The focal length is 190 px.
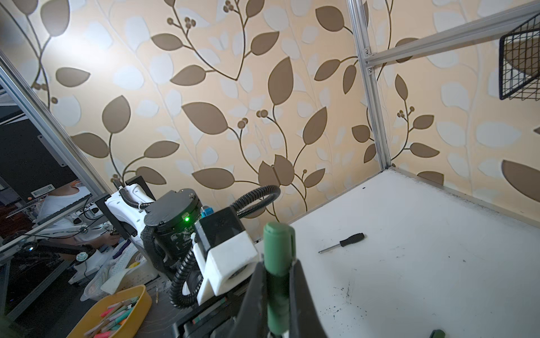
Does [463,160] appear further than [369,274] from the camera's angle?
Yes

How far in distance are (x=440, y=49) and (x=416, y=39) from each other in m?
0.078

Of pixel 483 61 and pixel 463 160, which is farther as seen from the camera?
pixel 463 160

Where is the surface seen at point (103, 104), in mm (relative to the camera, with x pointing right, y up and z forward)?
(-530, 170, 577)

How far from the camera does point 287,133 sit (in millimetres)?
736

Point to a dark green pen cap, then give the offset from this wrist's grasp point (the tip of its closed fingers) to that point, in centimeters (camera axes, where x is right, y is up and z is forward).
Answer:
[278, 251], offset (0.2, 1.4, -1.1)

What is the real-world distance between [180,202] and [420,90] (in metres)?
0.707

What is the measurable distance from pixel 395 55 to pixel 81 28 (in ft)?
2.958

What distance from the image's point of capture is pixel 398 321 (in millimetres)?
380

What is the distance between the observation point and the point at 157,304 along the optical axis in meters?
0.666

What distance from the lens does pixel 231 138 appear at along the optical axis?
691mm

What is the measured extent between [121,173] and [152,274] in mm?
404

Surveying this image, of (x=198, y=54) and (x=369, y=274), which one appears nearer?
(x=369, y=274)

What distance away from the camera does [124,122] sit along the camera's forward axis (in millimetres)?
603

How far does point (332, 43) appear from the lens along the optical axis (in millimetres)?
689

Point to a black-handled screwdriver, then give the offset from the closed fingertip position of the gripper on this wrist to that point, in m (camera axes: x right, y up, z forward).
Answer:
(342, 242), offset (0.199, -0.174, 0.480)

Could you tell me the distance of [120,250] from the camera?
0.923 m

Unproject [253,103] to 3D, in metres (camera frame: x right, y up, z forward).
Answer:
(-0.084, 0.202, 0.677)

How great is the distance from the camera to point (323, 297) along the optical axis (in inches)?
18.77
